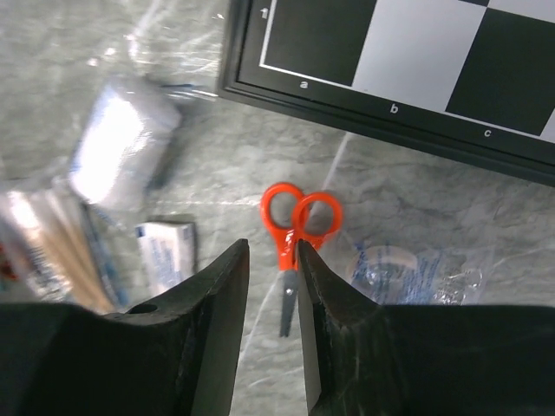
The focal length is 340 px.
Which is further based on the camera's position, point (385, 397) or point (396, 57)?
point (396, 57)

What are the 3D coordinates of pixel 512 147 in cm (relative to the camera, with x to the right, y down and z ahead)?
(8.6, -2.2, 12.7)

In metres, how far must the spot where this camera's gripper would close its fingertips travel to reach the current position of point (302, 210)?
0.029

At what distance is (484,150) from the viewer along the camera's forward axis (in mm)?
128

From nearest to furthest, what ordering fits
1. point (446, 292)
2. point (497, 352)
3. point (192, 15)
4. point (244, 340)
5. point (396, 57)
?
1. point (497, 352)
2. point (396, 57)
3. point (192, 15)
4. point (446, 292)
5. point (244, 340)

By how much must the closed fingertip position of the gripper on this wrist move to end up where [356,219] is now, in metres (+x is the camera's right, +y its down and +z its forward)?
(0.041, -0.012, 0.018)

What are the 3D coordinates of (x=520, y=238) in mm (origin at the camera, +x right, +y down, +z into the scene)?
(111, 15, 158)

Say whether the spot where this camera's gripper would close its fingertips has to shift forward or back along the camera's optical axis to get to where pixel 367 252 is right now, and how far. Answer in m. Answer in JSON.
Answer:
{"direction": "forward", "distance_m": 0.023}

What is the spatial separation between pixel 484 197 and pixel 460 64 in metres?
0.064

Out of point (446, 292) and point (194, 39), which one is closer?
point (194, 39)

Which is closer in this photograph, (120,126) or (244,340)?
(120,126)

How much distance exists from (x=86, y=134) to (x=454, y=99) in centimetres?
15.0

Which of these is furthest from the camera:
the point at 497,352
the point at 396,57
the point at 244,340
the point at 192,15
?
the point at 244,340

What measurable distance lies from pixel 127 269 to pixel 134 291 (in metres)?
0.015

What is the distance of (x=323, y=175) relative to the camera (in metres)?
0.162

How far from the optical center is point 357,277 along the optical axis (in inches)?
6.98

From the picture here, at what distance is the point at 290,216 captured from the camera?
6.76 inches

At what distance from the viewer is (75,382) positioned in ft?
0.112

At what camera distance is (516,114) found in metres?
0.122

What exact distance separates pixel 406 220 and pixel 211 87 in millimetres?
111

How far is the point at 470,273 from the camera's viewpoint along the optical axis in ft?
0.548

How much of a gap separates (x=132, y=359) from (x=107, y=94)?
0.123 m

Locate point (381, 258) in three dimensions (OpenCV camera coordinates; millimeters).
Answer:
(50, 26, 172)

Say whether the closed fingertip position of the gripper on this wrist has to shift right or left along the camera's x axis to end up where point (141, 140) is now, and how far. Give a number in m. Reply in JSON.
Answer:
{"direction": "left", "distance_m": 0.054}

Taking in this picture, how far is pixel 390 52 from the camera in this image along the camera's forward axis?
0.400 ft

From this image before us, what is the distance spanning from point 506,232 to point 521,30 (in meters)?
0.088

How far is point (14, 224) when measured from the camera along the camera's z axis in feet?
0.621
